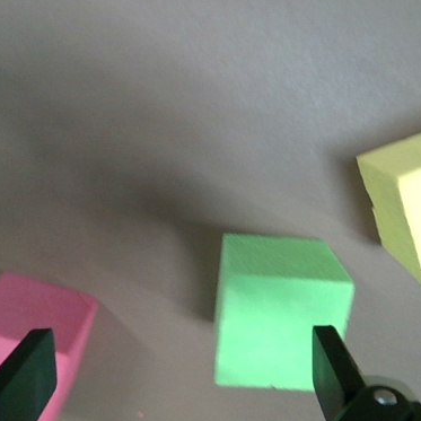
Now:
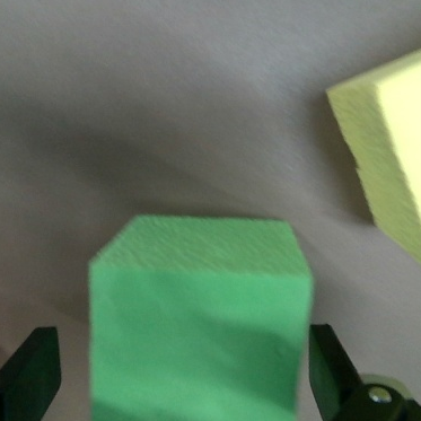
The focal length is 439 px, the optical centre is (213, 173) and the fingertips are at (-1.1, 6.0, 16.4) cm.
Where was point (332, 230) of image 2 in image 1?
[352, 247]
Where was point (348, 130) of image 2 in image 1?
[370, 187]
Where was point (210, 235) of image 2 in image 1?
[281, 251]
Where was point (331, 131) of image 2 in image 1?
[356, 181]
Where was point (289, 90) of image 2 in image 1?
[329, 151]
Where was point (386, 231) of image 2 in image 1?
[390, 251]
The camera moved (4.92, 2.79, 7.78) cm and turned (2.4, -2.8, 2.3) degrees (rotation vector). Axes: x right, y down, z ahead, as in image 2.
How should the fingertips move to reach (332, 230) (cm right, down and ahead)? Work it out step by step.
Same point in image 1: (352, 247)
Lens distortion: small
With the camera's turn undone = (352, 247) rotated by (-2.4, 2.8, -2.3) degrees = (381, 261)
Shift in x = 381 − 332 = 49 px
Pixels from centre = 381 − 213 = 168 px
Depth = (focal length × move right − pixels from centre × move ahead) ÷ shift = (439 × 4.92 − 168 × 7.78) ÷ 49 = (2159.88 − 1307.04) ÷ 49 = 852.84 ÷ 49 = 17.4 cm
Right of the camera = (x − centre x) × depth ÷ focal length = (332 − 213) × 17.4 ÷ 439 = 4.7 cm
Down from the camera = (y − centre y) × depth ÷ focal length = (230 − 173) × 17.4 ÷ 439 = 2.3 cm
Offset = (right, down, depth) − fingertips = (4.7, 2.3, 17.4) − (-1.1, 6.0, 16.4) = (5.8, -3.7, 1.0) cm
Would closing now pinch that exact spot? no
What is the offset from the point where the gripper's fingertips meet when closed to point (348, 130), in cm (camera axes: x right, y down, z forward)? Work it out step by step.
Same point in image 1: (370, 187)
Lens distortion: small
With the camera's turn undone = (370, 187) rotated by (-2.4, 2.8, -2.3) degrees = (396, 199)
Shift in y = 199 − 130 = 69 px
Pixels from centre = 199 − 173 = 26 px
Depth = (focal length × move down − pixels from centre × move ahead) ÷ shift = (439 × 2.79 − 26 × 7.78) ÷ 69 = (1224.81 − 202.28) ÷ 69 = 1022.53 ÷ 69 = 14.8 cm
Right of the camera = (x − centre x) × depth ÷ focal length = (348 − 213) × 14.8 ÷ 439 = 4.6 cm
Down from the camera = (y − centre y) × depth ÷ focal length = (130 − 173) × 14.8 ÷ 439 = -1.4 cm
Offset = (right, down, depth) − fingertips = (4.6, -1.4, 14.8) − (-1.1, 6.0, 16.4) = (5.7, -7.4, -1.6) cm
Would closing now pinch that exact spot? no
